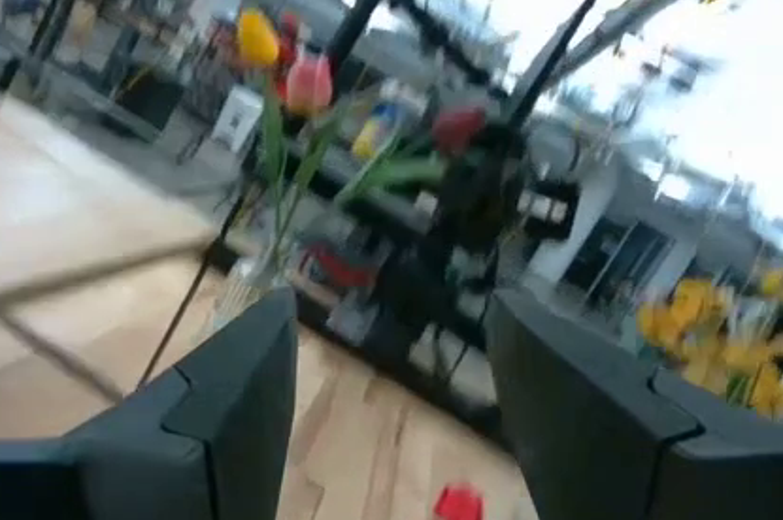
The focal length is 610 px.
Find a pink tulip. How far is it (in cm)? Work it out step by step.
Position in the image: (310, 83)
Endpoints: (308, 55), (308, 115)
Span in pixels = 115 - 55 = 60 px
Actual span ≈ 5.9 cm
Distance = focal length · actual span / span in pixels = 610 · 5.9 / 60 = 60.0 cm
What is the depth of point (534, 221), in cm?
62.1
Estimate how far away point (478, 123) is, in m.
0.61
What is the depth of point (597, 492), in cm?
7.0
